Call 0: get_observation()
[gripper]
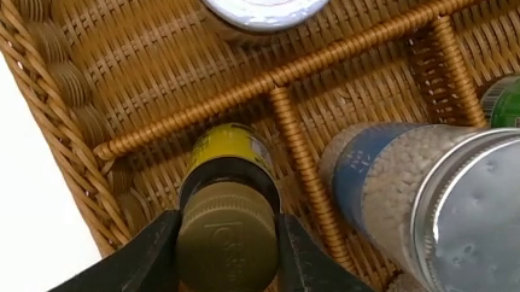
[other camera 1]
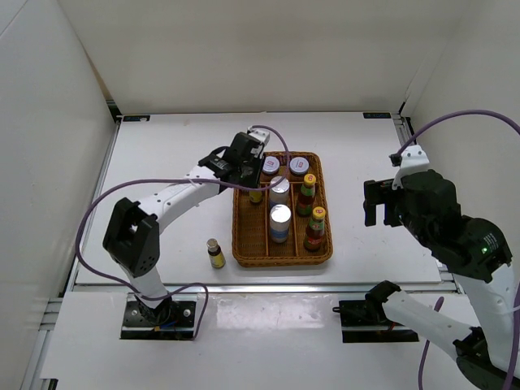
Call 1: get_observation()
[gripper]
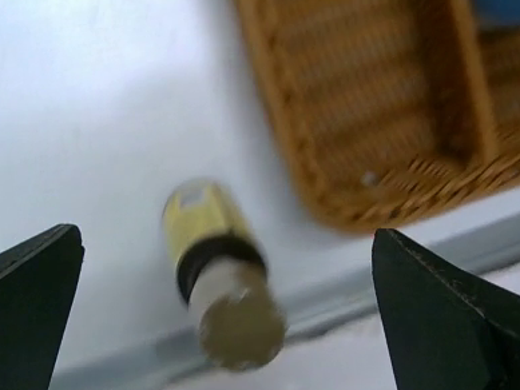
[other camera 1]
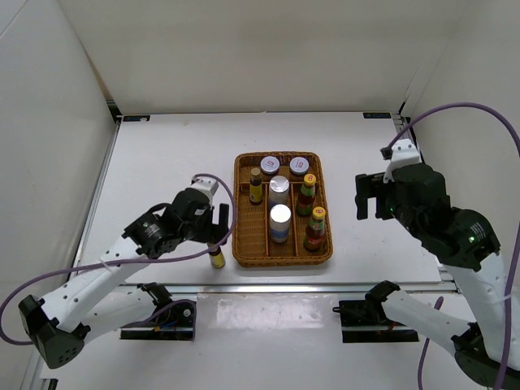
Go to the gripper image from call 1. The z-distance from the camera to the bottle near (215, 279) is 171 millimetres.
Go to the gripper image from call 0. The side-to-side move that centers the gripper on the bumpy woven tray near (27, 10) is 99 millimetres left.
